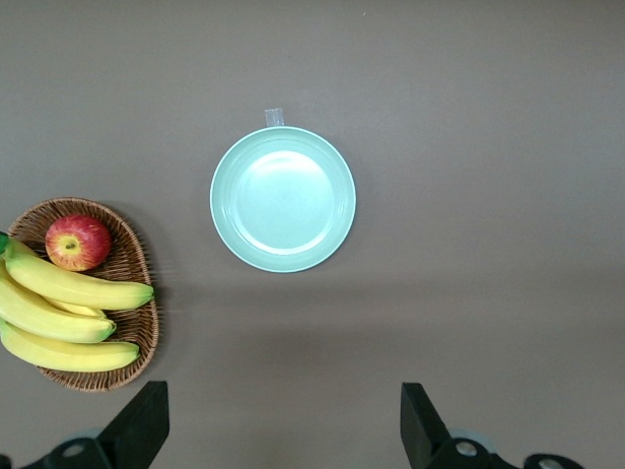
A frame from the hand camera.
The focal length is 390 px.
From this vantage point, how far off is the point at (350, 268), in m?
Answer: The camera is 0.565 meters from the point at (350, 268).
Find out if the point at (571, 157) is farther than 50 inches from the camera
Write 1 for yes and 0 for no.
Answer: 0
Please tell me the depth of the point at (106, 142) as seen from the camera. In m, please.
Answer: It's 0.558 meters away.
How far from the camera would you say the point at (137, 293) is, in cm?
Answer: About 52.6 centimeters from the camera.
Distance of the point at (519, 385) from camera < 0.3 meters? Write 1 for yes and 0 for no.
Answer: 0
